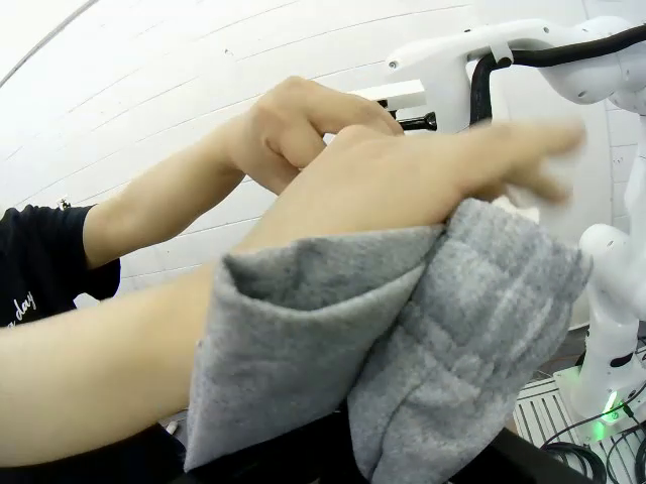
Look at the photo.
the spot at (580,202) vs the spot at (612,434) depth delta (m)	0.94
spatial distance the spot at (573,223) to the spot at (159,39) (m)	2.30
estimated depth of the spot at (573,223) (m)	1.50
